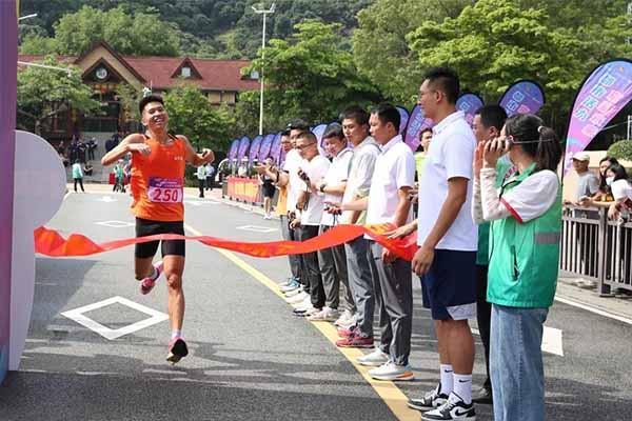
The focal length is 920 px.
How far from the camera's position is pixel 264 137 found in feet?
133

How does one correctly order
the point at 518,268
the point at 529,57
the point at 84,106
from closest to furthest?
the point at 518,268
the point at 529,57
the point at 84,106

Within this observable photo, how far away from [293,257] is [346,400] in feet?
17.3

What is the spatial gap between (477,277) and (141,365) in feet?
8.62

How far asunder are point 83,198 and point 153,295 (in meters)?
28.1

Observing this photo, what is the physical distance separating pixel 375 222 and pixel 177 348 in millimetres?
1711

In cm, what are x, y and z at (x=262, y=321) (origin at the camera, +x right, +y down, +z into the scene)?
(-52, 109, 902)

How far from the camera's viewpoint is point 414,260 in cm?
538

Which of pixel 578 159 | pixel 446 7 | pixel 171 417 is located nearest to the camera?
pixel 171 417

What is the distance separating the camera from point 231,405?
576 cm

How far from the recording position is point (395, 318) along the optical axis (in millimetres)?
6492

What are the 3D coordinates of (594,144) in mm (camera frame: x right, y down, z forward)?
(15140, -3578, 49844)

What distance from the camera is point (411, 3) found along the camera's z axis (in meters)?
55.5

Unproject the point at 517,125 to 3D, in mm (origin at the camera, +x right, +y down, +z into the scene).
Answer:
(1010, -425, 4594)

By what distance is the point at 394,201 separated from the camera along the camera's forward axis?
21.8 feet

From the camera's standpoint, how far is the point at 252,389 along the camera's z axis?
621cm

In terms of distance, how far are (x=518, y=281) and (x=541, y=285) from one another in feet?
0.37

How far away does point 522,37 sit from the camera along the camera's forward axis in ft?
136

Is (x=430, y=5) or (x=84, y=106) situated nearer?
(x=430, y=5)

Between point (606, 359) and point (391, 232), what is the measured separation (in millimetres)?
2526

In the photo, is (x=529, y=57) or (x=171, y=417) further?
(x=529, y=57)

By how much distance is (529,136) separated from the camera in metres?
4.59

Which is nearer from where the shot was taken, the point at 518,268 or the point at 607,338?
the point at 518,268
